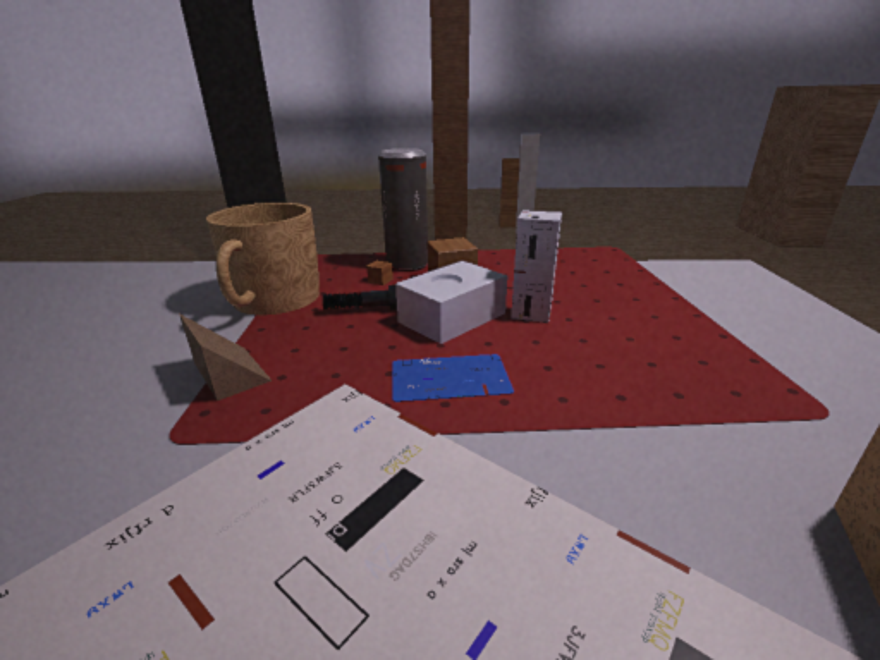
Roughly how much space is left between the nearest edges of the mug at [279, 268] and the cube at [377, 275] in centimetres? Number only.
5.3
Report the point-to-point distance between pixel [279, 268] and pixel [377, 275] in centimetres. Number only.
11.4
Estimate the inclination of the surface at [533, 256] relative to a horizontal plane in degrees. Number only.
90
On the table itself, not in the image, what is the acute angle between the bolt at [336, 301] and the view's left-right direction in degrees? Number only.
7
